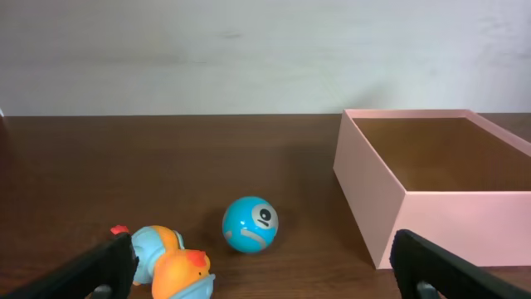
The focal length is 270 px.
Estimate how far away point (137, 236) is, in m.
0.244
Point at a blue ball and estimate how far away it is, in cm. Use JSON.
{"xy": [250, 218], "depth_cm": 26.1}
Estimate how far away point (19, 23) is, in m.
0.503
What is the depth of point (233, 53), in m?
0.552
